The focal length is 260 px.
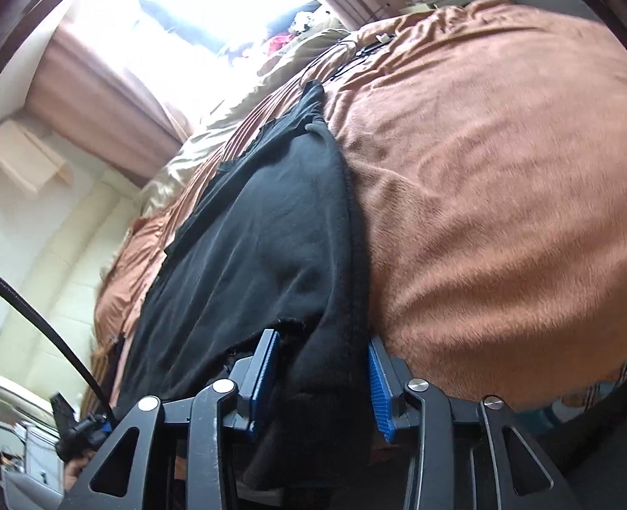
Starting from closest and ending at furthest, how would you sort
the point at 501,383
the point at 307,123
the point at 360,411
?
the point at 501,383, the point at 360,411, the point at 307,123

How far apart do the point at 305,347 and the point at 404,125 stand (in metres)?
0.186

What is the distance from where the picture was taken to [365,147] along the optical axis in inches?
8.38

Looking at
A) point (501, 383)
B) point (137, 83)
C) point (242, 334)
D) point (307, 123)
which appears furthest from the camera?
point (137, 83)

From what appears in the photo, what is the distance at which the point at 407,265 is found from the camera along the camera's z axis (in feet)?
0.419

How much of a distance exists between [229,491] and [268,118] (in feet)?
2.466

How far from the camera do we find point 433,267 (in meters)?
0.117

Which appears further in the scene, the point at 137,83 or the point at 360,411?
the point at 137,83

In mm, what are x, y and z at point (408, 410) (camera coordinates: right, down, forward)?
(30, 49, 72)

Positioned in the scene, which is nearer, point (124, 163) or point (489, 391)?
point (489, 391)

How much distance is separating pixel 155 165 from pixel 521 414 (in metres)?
2.148

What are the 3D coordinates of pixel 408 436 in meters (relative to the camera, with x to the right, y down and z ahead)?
(0.027, 0.052, 0.063)

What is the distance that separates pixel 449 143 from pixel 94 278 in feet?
5.283

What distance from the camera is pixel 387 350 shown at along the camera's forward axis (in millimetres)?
104

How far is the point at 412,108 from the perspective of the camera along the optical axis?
0.681ft

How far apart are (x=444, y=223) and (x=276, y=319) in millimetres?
99

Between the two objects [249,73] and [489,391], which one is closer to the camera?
[489,391]

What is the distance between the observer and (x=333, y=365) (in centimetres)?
10.8

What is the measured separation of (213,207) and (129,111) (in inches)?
67.94

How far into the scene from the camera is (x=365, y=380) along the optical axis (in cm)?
10.7

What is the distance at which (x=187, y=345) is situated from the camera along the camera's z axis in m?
0.200

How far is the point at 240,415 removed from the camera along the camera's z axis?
0.234ft

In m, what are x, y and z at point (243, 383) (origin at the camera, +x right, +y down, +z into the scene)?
(-0.025, 0.044, 0.085)
